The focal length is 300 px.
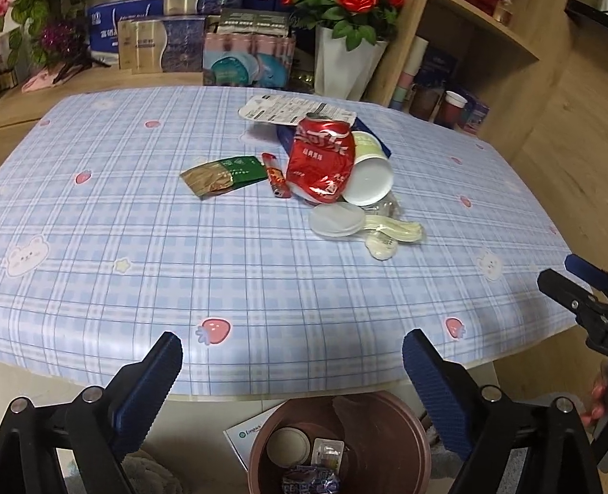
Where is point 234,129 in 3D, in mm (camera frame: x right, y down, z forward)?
(-112, -192, 449)

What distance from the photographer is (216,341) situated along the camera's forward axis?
0.235m

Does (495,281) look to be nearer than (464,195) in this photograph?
Yes

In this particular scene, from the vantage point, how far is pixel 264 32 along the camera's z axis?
1.940 feet

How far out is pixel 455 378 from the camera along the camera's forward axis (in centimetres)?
7.3

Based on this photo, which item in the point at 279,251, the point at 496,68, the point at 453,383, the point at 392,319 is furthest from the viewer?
the point at 496,68

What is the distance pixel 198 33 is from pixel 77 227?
615mm

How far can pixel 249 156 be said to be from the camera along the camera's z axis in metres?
0.401

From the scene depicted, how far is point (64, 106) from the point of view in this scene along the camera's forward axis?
43.4 centimetres

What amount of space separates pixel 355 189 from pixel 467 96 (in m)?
0.762

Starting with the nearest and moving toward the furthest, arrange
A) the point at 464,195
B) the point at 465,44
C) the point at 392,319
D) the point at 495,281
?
the point at 392,319, the point at 495,281, the point at 464,195, the point at 465,44

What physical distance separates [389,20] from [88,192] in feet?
2.107

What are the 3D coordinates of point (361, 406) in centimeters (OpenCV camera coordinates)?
(10.2, 27.6, 45.5)

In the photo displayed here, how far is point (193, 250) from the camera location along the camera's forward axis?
28.8 centimetres

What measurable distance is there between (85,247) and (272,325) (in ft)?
0.713

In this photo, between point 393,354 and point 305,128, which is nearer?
point 393,354

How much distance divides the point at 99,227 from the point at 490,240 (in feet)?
1.827

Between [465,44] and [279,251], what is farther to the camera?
[465,44]

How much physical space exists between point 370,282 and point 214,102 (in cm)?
44.3

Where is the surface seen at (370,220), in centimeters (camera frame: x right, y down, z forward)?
(7.8, -3.1, 34.1)

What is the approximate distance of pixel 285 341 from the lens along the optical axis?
0.250m

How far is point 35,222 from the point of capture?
0.254 meters

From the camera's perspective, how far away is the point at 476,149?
0.679 meters
